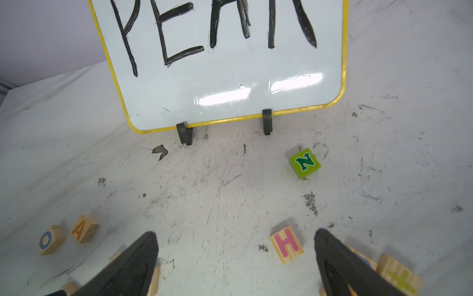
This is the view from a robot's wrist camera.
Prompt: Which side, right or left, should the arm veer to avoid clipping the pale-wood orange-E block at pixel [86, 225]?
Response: Right

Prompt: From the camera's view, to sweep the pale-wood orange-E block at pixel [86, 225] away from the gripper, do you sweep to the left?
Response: Yes

